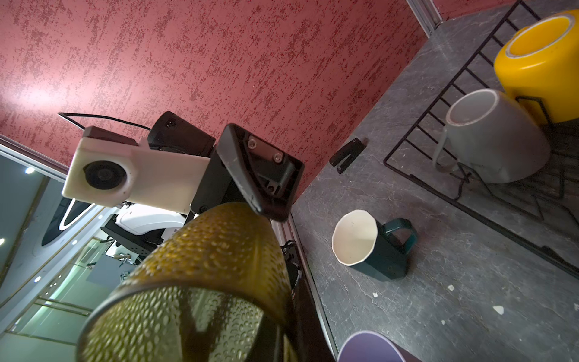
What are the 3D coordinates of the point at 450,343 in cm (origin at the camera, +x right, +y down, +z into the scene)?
(20.9, 19.7, 25.8)

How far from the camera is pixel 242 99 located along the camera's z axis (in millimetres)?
630

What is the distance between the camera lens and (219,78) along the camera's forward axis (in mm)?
595

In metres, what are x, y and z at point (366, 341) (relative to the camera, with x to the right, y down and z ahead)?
(0.093, 0.174, 0.231)

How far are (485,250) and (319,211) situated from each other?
0.369 m

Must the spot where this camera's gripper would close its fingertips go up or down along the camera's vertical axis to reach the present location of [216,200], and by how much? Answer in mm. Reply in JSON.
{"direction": "up", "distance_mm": 34}

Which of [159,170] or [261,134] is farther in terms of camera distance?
[261,134]

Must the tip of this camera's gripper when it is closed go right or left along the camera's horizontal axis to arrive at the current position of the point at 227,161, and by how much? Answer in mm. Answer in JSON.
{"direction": "left", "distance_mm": 38}

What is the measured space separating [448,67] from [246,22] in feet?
1.721

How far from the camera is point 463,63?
45.6 centimetres

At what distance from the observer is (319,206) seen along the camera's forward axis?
2.017 ft

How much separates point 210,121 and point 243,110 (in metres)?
0.108

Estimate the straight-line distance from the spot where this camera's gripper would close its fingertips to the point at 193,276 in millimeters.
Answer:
47

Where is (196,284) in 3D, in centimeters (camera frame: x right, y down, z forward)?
(-2.9, 3.2, 6.5)

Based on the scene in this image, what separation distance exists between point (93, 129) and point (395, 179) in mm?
483

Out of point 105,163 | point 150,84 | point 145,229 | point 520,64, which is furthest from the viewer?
point 150,84

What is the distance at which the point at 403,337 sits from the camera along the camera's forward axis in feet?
0.976

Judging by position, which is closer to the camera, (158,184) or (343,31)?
(158,184)

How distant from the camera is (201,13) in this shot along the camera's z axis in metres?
0.529

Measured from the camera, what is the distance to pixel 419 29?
64.7 centimetres

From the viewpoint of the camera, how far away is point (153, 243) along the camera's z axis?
421 mm

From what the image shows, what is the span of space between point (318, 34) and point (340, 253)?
0.576 metres

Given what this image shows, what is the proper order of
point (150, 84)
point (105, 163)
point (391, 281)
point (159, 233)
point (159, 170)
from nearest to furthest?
point (105, 163) → point (159, 170) → point (391, 281) → point (159, 233) → point (150, 84)

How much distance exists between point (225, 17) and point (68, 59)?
0.412 metres

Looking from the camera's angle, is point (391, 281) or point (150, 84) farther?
point (150, 84)

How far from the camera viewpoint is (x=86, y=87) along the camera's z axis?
1.795ft

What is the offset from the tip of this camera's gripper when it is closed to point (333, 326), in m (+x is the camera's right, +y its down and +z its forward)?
(0.091, 0.217, 0.295)
